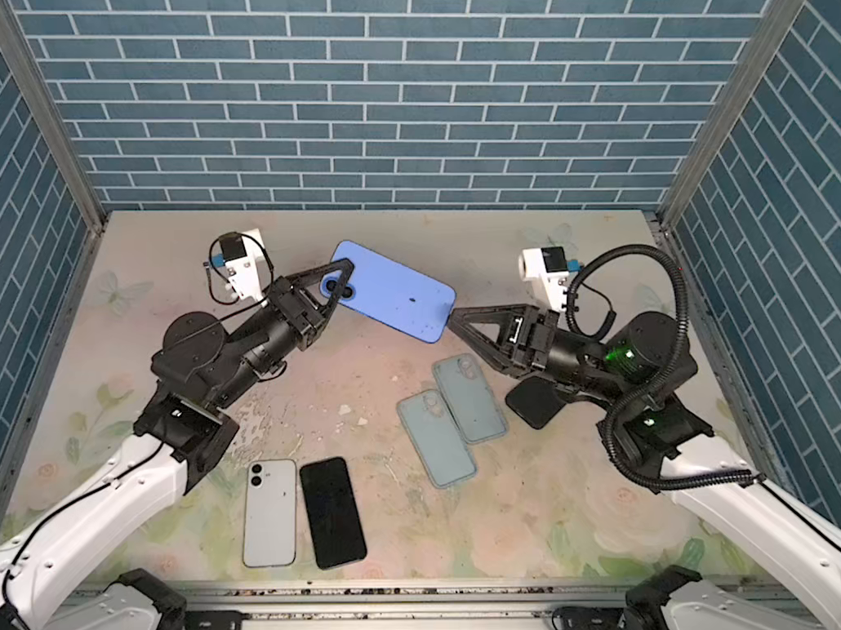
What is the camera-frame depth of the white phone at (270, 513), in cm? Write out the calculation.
Opposite edges: (270, 456), (270, 570)
Physical size ≈ 15.3 cm
Size in pixels = 570 - 456 = 114 px
Focal length ≈ 600 px
Distance from the camera = focal length · physical size / size in pixels = 600 · 15.3 / 114 = 80.5 cm
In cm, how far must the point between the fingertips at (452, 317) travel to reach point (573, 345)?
12.8
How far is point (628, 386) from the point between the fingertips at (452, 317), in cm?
18.6
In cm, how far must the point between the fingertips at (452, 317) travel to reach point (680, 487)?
26.6
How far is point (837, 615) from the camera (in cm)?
43.7
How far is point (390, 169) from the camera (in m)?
1.19
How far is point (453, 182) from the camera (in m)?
1.21
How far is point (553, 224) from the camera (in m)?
1.24
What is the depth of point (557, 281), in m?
0.67
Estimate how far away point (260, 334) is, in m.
0.62
